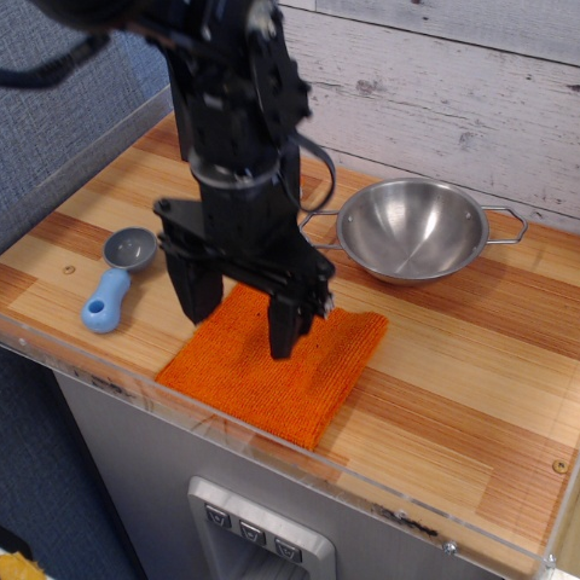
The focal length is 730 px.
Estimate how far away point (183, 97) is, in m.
0.310
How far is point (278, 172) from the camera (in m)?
0.340
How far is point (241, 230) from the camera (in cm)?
34.0
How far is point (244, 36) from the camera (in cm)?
27.0
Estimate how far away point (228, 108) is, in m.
0.295
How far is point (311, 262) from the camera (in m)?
0.345
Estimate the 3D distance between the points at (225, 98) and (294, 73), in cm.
3.1
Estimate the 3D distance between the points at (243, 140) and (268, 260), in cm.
6.4
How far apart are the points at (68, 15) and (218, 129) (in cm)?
9.7
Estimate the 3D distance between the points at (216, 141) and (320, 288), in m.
0.086
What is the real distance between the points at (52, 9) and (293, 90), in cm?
11.4
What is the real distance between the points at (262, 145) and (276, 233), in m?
0.054
